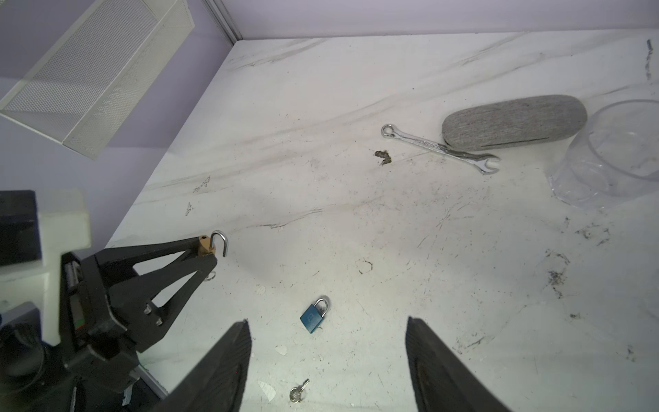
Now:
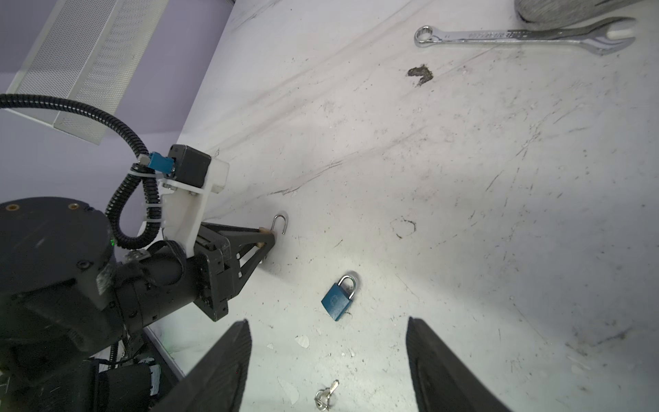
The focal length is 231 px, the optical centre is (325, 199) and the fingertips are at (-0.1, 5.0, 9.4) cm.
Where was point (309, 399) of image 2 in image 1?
[284, 395]
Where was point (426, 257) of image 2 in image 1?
[377, 289]
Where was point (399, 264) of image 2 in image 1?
[359, 293]
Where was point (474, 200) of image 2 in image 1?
[410, 252]
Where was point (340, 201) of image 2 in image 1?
[319, 240]
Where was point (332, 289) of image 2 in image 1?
[309, 308]
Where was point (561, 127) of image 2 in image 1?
[460, 213]
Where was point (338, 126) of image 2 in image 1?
[321, 181]
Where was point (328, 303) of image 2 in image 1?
[306, 319]
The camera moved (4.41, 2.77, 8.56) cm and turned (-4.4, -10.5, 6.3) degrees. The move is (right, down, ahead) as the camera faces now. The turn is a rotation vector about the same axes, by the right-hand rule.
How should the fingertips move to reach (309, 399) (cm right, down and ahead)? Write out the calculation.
Same point in image 1: (284, 395)
Lens distortion: small
Without the rotation = (284, 395) rotated by (4.4, 10.5, -6.3) degrees = (347, 366)
Disparity in x = 347 − 309 = 38 px
Pixels from centre = 347 − 325 = 22 px
Depth = (focal length × move right − pixels from centre × move ahead) ÷ disparity = (231 × 4.41 − 22 × 8.56) ÷ 38 = (1018.71 − 188.32) ÷ 38 = 830.39 ÷ 38 = 21.9 cm
Right of the camera ≈ -1.5 cm
Down from the camera ≈ 17.8 cm
Offset = (right, down, depth) − fingertips = (-1.5, 17.8, 21.9) − (-0.1, 5.0, 9.4) = (-1.4, 12.8, 12.5) cm
Between the fingers? no
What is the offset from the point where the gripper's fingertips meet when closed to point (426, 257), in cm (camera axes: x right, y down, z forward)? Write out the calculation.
Same point in image 1: (377, 289)
Lens distortion: small
Without the rotation = (377, 289) rotated by (4.4, 10.5, -6.3) degrees = (431, 265)
Disparity in y = 265 − 257 = 8 px, too small to triangulate
Depth by eye ≈ 21.1 cm
Right of the camera ≈ 9.2 cm
Down from the camera ≈ 5.0 cm
Offset = (right, down, depth) − fingertips = (9.2, 5.0, 21.1) − (-0.1, 5.0, 9.4) = (9.3, 0.0, 11.7) cm
Between the fingers? no
